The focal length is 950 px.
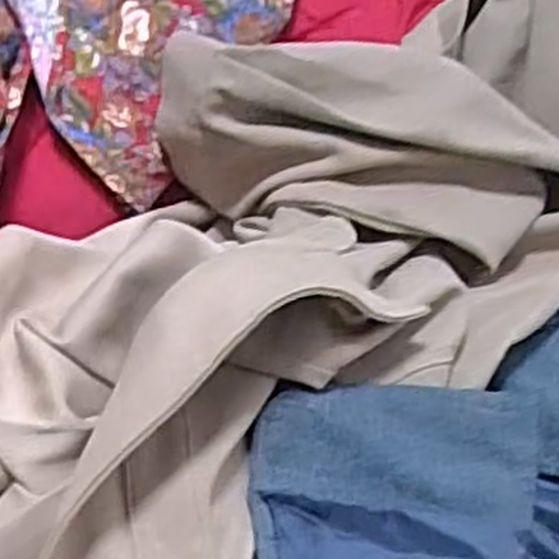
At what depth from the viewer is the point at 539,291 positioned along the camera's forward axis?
546 mm

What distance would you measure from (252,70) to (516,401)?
23.8 centimetres

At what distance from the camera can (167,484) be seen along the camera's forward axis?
1.400 feet

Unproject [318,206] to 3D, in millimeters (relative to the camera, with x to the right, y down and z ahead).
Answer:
(22, -41, 567)

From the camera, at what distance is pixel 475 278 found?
557 mm

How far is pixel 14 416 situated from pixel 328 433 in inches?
6.09

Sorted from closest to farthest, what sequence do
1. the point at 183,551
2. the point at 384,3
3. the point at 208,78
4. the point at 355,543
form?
the point at 183,551
the point at 355,543
the point at 208,78
the point at 384,3

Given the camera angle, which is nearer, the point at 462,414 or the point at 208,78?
the point at 462,414

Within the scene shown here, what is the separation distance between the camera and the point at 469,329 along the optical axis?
0.52 m

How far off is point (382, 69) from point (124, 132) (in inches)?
6.51

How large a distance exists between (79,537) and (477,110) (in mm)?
336

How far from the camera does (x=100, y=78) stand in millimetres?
609

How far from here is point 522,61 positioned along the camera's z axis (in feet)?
2.05

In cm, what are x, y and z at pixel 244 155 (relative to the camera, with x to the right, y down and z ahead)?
(-2.2, -7.3, 58.2)

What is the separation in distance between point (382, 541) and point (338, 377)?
0.284 feet

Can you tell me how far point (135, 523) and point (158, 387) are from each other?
0.214 ft

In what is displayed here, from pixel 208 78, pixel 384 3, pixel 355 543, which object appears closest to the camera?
pixel 355 543

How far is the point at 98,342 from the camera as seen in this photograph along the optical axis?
1.559 ft

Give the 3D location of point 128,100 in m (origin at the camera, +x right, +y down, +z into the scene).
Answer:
(-0.097, -0.112, 0.619)

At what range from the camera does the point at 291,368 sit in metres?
0.47

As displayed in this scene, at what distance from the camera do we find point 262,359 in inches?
18.41

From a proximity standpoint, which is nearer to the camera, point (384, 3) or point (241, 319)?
point (241, 319)
